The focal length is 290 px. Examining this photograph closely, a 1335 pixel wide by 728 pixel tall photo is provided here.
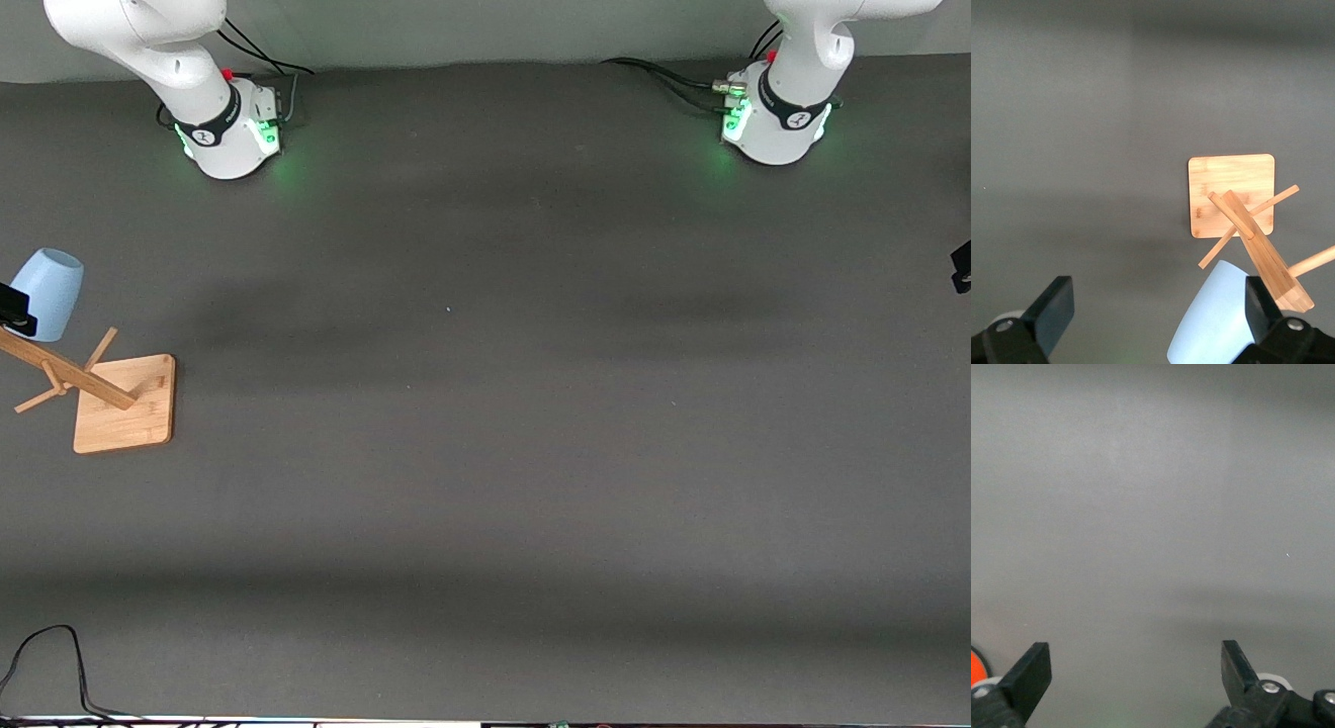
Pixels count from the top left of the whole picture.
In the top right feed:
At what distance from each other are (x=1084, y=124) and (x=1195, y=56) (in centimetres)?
23.9

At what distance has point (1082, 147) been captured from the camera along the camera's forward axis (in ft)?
1.870

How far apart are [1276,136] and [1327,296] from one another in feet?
1.188

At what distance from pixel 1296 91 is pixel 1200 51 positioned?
190 mm

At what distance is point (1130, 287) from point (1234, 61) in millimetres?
490

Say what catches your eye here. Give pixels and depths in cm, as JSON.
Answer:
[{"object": "cup", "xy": [1220, 318], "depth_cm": 26.3}]

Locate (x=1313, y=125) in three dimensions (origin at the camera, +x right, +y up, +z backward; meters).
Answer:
(0.300, 0.106, -0.527)

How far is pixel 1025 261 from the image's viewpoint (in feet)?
2.055

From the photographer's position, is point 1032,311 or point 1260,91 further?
point 1260,91

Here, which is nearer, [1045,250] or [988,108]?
[988,108]

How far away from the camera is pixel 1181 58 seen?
52.4 cm

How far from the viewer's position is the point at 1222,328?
260mm

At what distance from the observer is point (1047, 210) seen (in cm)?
60.1

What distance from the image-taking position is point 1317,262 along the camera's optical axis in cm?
24.6

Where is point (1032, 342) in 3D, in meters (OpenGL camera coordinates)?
(-0.038, -0.051, -0.095)

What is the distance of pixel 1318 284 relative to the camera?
58.8cm

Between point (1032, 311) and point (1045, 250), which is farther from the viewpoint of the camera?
point (1045, 250)

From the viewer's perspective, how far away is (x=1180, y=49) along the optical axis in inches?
20.51
